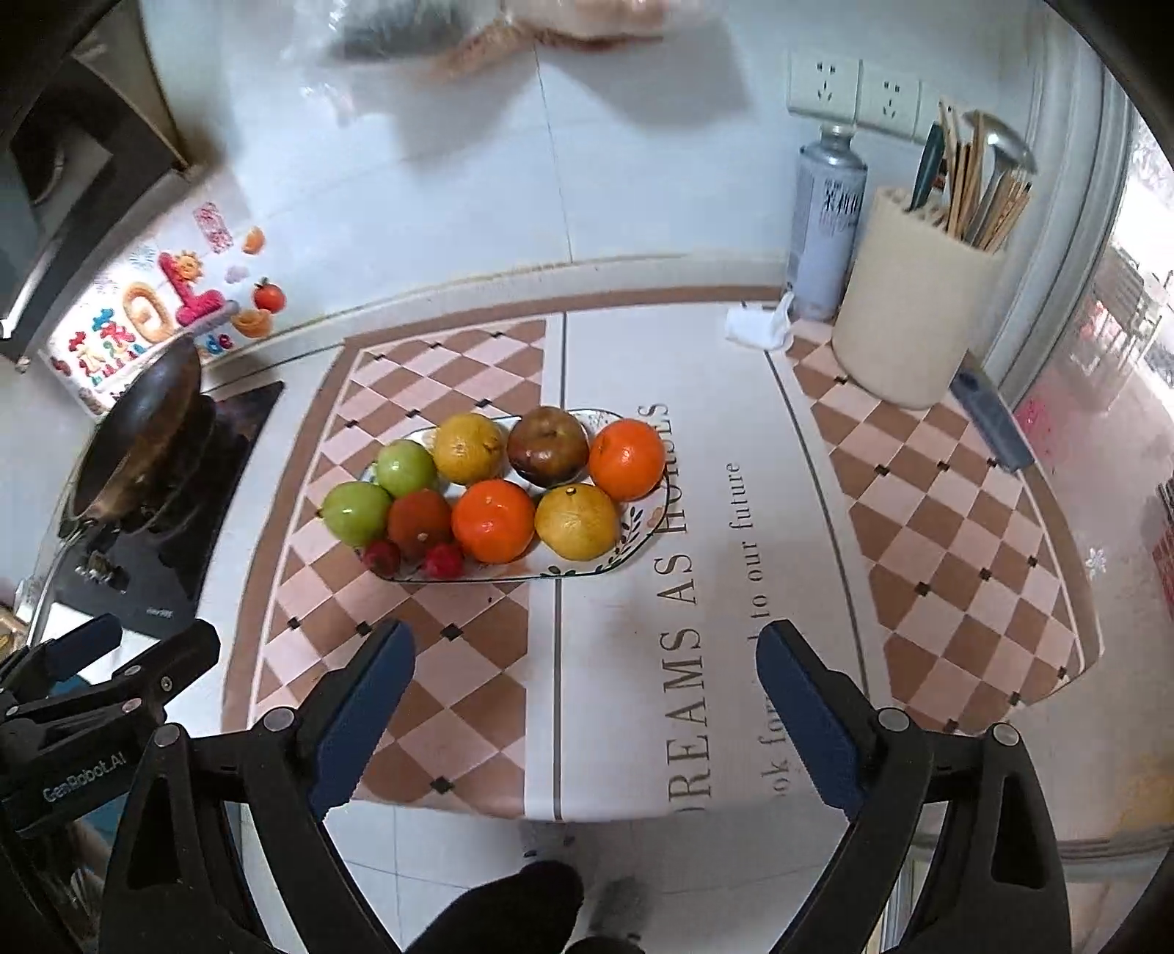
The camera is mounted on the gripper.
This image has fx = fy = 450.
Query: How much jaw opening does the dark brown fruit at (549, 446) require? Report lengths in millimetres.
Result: 63 millimetres
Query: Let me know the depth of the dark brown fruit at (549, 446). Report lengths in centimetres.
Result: 33.9 centimetres
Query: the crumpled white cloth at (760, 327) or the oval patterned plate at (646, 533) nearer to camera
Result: the oval patterned plate
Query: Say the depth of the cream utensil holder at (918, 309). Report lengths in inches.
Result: 12.0 inches
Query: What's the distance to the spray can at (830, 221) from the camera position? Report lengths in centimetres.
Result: 36.7 centimetres
